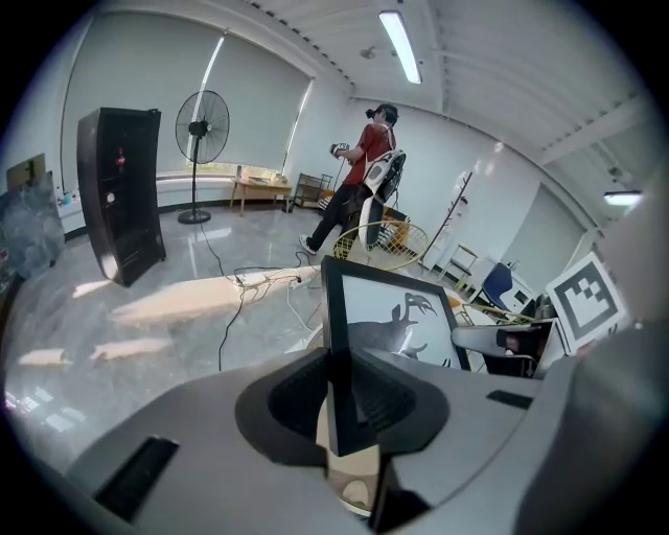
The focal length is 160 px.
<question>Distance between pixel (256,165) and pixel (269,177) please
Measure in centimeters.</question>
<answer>36.0 cm</answer>
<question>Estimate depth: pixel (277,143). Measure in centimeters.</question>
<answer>231.3 cm</answer>
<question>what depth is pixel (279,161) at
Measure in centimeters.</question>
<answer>258.9 cm</answer>
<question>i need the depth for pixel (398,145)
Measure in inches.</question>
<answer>95.3 in</answer>
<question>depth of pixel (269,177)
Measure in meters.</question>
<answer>2.642 m</answer>
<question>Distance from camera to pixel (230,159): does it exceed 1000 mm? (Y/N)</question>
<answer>Y</answer>
